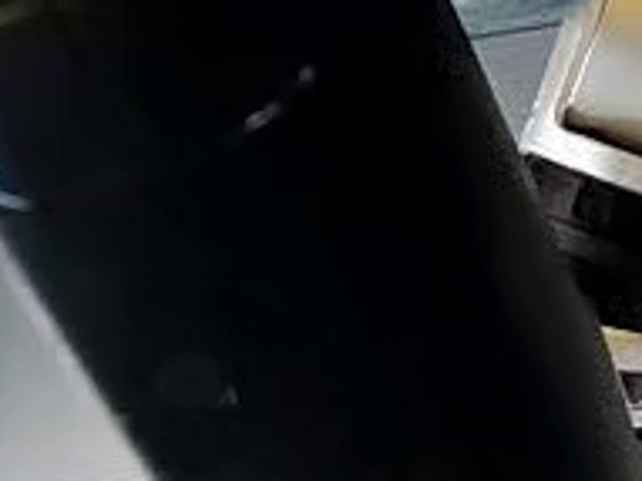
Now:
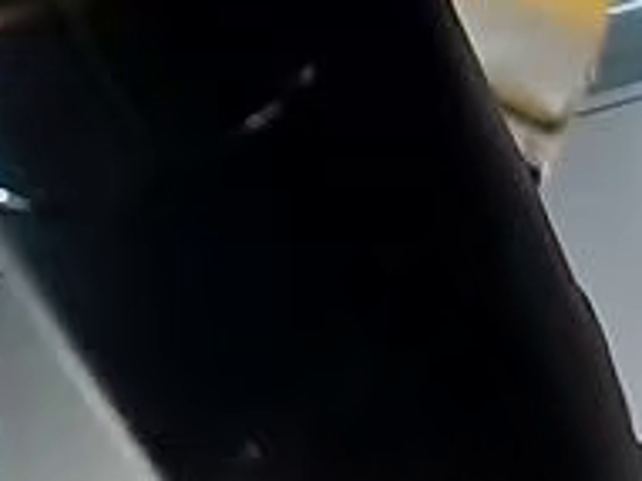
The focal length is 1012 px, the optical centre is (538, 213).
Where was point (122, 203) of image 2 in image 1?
on the gripper
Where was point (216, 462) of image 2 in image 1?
on the gripper
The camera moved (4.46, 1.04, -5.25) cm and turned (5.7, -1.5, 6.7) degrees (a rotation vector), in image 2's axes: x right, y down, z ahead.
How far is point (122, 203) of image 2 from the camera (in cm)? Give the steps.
Same point in image 1: it moves with the camera, so can't triangulate
Depth ≈ 6.0 cm
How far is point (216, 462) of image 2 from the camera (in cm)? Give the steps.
Same point in image 1: it moves with the camera, so can't triangulate
Depth ≈ 6.9 cm
